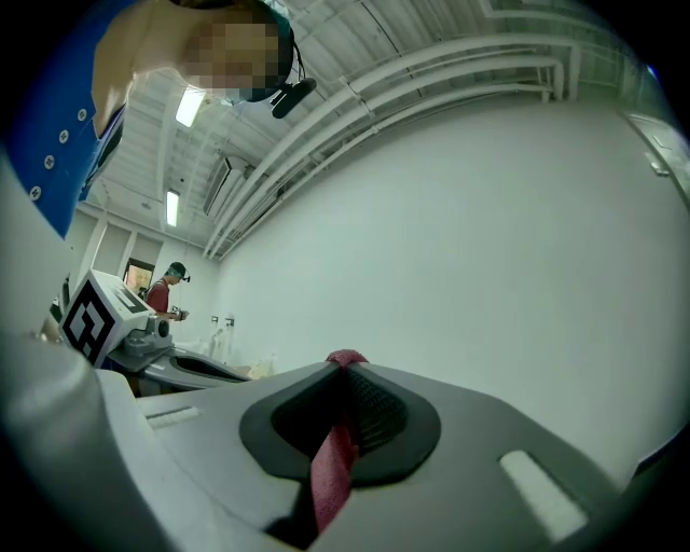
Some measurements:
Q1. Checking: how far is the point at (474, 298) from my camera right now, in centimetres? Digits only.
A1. 54.0

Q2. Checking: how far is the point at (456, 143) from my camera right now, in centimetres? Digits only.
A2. 73.2

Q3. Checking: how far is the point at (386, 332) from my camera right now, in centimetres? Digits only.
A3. 72.8

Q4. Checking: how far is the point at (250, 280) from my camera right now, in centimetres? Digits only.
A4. 187.3

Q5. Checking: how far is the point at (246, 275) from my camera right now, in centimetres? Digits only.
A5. 202.2

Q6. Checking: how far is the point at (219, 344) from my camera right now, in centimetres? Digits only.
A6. 165.1

